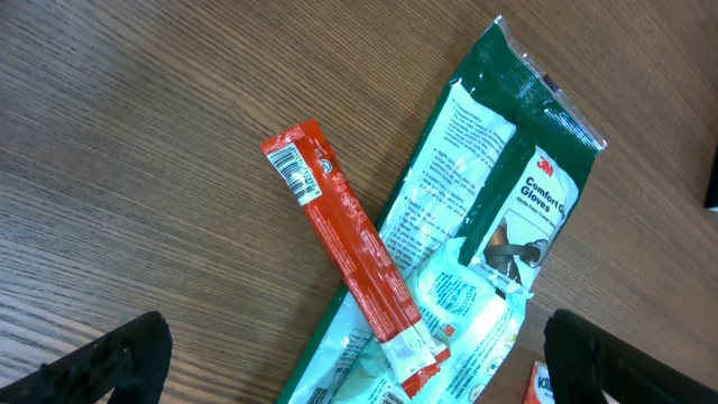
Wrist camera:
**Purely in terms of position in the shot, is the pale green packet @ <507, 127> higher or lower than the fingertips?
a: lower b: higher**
b

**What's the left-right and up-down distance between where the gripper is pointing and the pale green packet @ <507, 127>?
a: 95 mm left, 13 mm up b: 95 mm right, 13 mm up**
b

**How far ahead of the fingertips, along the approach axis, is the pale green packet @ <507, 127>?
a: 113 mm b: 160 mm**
b

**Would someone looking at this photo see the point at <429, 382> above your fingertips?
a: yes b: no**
b

